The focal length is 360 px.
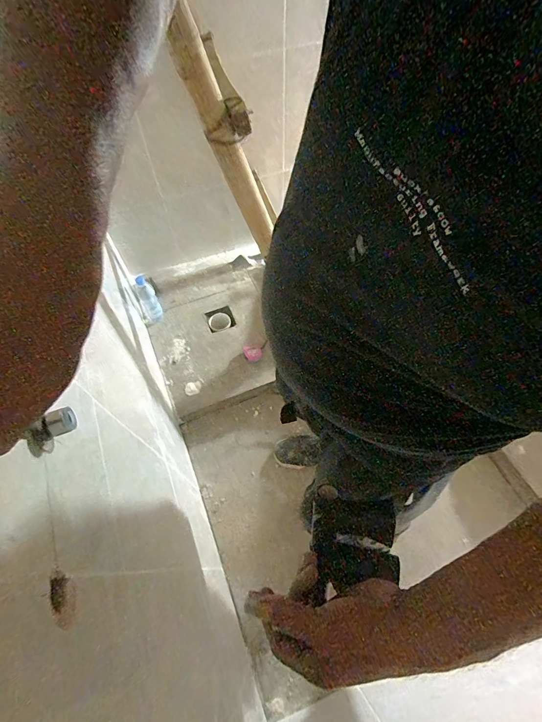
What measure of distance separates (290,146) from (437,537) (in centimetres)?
154.6

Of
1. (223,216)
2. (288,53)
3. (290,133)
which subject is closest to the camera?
(288,53)

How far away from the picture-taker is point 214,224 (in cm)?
158.8

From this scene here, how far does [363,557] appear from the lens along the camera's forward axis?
0.368 meters

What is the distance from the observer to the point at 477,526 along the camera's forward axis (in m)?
1.168

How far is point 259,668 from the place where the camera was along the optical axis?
3.187 feet

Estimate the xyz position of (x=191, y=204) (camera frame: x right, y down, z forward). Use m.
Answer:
(-0.311, -0.618, 1.412)

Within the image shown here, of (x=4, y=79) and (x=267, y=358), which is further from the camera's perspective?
(x=267, y=358)

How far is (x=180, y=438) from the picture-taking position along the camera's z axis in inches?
49.61

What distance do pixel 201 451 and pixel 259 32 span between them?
4.481ft

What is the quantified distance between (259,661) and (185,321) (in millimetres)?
1159

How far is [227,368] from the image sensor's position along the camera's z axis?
138.8cm

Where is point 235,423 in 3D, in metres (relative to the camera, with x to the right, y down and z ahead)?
(-0.138, 0.239, 1.372)

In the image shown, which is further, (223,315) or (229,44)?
(223,315)

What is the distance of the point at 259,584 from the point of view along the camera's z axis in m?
1.099

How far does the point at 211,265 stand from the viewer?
1.655 m

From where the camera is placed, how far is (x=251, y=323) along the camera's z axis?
1.501m

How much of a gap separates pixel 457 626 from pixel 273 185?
1.717m

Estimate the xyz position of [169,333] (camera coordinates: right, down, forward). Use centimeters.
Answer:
(-41.2, -11.2, 145.3)

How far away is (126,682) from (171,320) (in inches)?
44.63

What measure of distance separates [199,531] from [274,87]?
1.556m

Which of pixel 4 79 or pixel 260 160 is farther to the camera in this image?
pixel 260 160

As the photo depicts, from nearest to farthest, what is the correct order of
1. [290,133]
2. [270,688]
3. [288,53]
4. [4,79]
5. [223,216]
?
1. [4,79]
2. [270,688]
3. [288,53]
4. [290,133]
5. [223,216]
